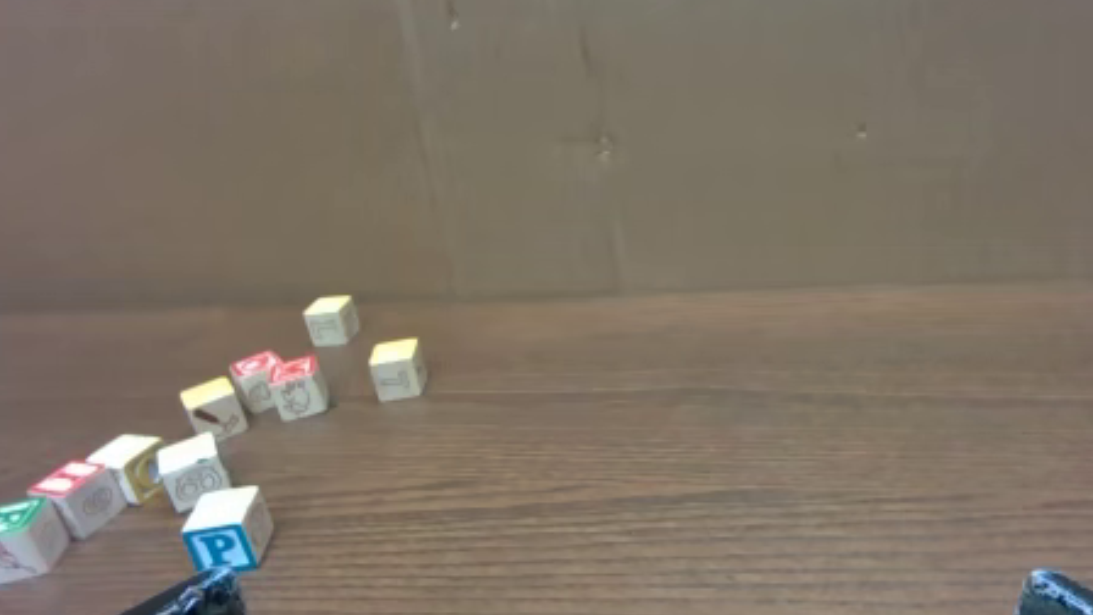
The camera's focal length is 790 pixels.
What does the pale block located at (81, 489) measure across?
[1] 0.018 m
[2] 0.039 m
2
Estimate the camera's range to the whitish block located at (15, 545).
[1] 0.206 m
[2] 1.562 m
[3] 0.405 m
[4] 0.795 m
3
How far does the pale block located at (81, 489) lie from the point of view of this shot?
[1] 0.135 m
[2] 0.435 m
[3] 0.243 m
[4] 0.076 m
2
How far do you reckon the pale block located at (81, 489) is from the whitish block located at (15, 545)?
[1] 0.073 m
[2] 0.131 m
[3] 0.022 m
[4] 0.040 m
4
